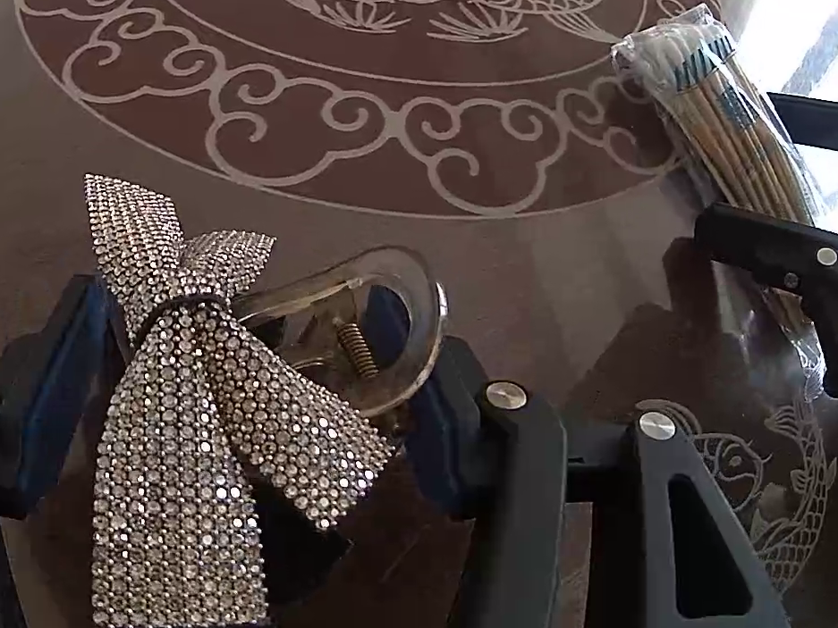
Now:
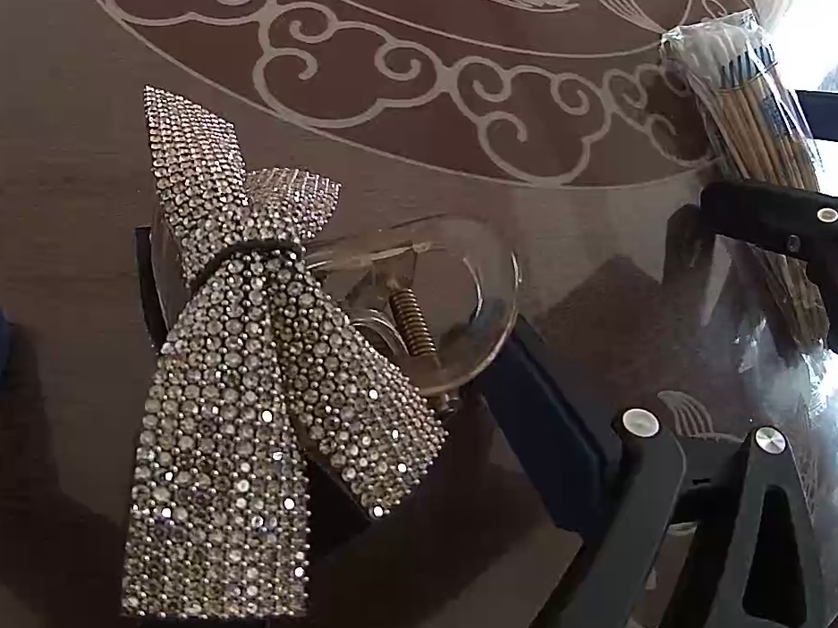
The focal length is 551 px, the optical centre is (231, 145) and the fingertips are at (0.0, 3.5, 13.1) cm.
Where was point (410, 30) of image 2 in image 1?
[356, 80]
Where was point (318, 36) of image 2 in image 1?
[266, 96]
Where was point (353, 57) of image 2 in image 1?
[301, 114]
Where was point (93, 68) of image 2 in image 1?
[57, 148]
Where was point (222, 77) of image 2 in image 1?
[176, 147]
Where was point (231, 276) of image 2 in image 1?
[163, 331]
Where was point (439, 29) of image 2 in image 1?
[385, 74]
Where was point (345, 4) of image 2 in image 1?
[291, 62]
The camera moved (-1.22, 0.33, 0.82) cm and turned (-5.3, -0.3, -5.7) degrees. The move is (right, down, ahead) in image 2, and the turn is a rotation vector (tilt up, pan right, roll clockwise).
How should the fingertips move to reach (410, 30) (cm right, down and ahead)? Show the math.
Same point in image 1: (356, 80)
Lens distortion: too large to triangulate
Depth ≈ 16.6 cm
Right of the camera ≈ 5.7 cm
Down from the camera ≈ -3.7 cm
From the fingertips = (right, down, depth) − fingertips = (5.7, -3.7, 16.6) − (0.0, 3.5, 13.1) = (5.7, -7.2, 3.5) cm
Would closing now pinch that exact spot? no
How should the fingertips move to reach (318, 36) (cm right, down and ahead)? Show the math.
Same point in image 1: (266, 96)
Lens distortion: small
With the camera's turn undone = (266, 96) rotated by (5.3, 0.3, 5.7) degrees = (277, 48)
Disparity in x = 277 − 318 = -41 px
Pixels from centre = 277 − 231 = 46 px
Depth = (focal length × move right − pixels from centre × move ahead) / disparity = (551 × (-1.22) − 46 × 0.82) / (-41) = (-672.22 − 37.72) / (-41) = -709.94 / (-41) = 17.3 cm
Right of the camera = (x − centre x) × depth / focal length = (318 − 231) × 17.3 / 551 = 2.7 cm
Down from the camera = (y − centre y) × depth / focal length = (36 − 145) × 17.3 / 551 = -3.4 cm
From the fingertips = (right, down, depth) − fingertips = (2.7, -3.4, 17.3) − (0.0, 3.5, 13.1) = (2.7, -6.9, 4.2) cm
Would closing now pinch that exact spot? no
